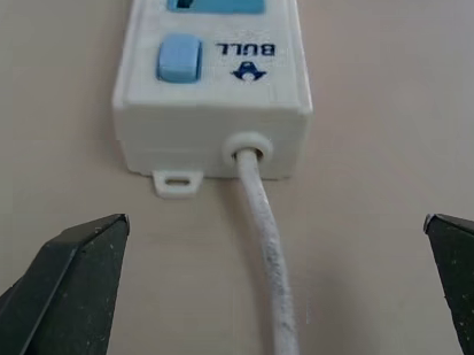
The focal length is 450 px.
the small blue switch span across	0.012 m
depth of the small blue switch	0.127 m
